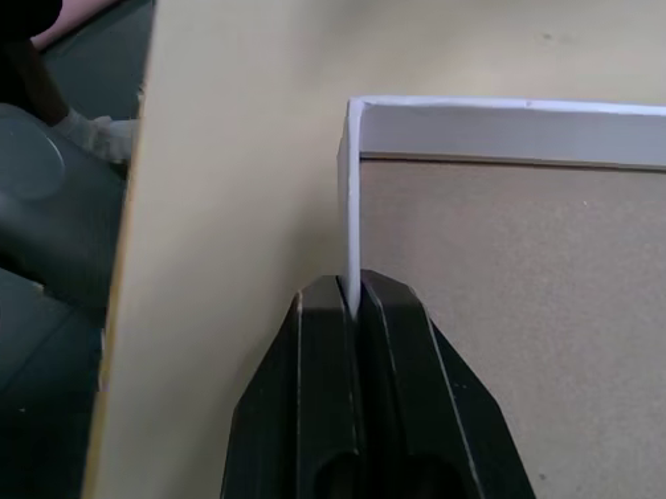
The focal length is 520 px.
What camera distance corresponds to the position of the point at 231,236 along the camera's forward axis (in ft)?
0.495

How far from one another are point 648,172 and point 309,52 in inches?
4.96

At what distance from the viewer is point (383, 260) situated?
111 millimetres

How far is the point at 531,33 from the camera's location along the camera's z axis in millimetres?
213

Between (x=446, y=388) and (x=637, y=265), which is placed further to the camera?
(x=637, y=265)

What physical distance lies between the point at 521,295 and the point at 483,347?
0.048ft

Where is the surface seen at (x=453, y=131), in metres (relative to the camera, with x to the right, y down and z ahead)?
(0.026, -0.025, 0.113)

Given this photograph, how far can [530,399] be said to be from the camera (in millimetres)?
102

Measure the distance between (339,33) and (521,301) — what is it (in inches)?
5.57

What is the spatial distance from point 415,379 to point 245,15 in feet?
0.611

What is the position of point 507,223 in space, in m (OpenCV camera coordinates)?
(0.039, -0.006, 0.119)

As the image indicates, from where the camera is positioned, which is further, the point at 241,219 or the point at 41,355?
the point at 41,355

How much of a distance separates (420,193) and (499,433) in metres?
0.067

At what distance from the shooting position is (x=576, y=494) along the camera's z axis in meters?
0.096

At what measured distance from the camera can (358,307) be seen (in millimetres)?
81

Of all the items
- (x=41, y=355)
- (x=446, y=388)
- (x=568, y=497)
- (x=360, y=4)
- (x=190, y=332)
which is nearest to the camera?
(x=446, y=388)

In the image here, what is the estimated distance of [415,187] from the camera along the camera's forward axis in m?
0.118

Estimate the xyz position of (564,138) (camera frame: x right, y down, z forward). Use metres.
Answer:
(0.052, -0.025, 0.120)

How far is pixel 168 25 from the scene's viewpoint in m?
0.203

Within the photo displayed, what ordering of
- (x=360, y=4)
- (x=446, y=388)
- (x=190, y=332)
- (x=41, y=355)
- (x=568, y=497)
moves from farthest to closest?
(x=41, y=355), (x=360, y=4), (x=190, y=332), (x=568, y=497), (x=446, y=388)

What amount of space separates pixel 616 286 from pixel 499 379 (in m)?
0.036

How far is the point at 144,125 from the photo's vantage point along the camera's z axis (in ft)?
0.578
